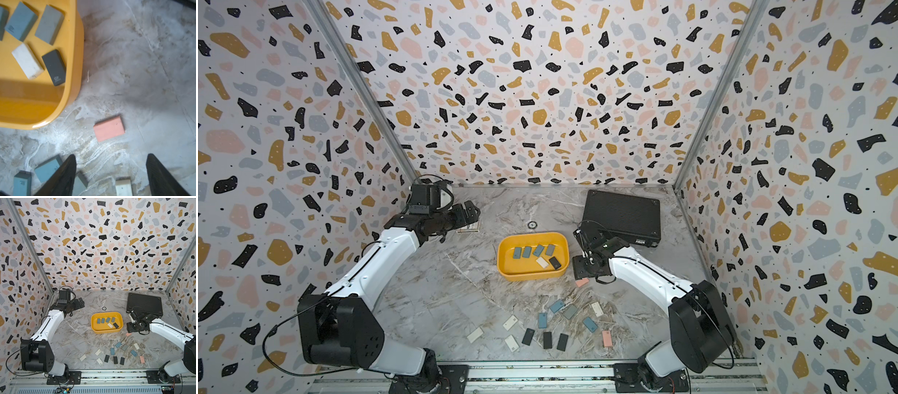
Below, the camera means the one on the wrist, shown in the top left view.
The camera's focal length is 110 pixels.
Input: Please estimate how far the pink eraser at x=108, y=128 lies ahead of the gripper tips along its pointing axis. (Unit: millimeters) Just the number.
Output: 68
